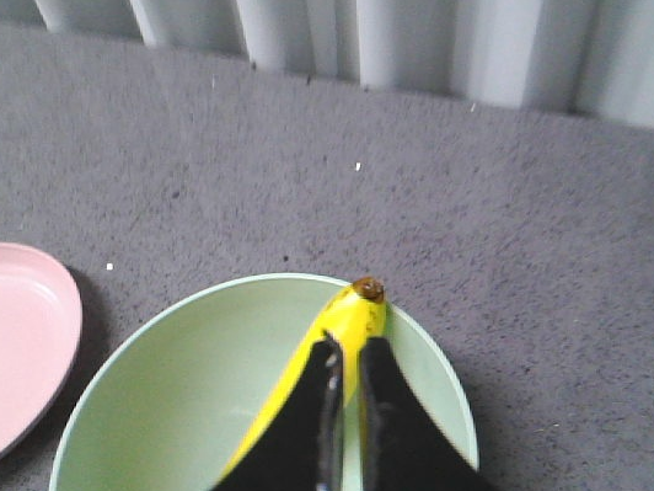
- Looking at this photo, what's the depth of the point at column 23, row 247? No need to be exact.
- Around 463 mm
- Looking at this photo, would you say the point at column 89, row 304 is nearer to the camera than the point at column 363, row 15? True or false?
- True
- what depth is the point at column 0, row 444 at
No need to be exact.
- Around 385 mm
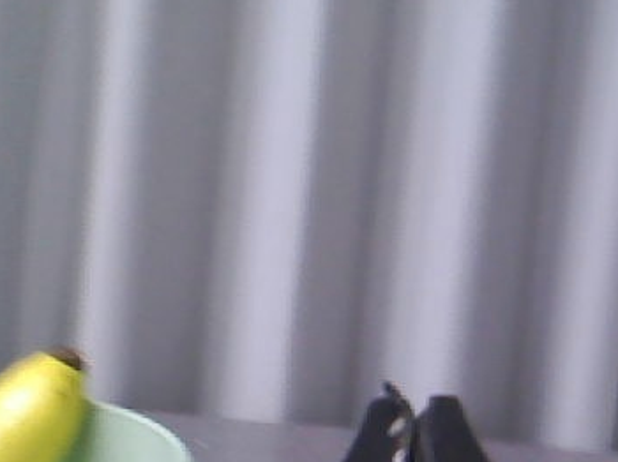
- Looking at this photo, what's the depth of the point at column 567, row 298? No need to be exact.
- Around 667 mm
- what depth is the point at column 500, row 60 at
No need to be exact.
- Around 647 mm
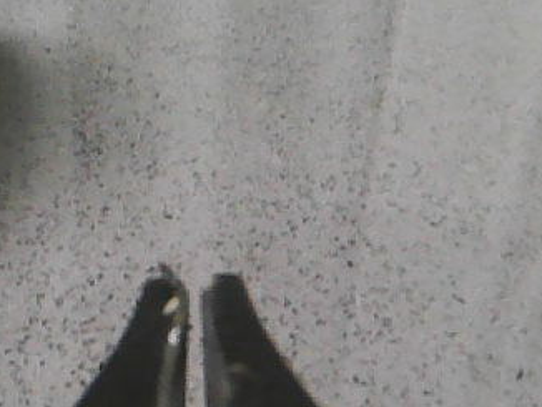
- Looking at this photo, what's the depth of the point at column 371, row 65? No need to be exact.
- Around 360 mm
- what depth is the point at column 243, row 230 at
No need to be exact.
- Around 254 mm
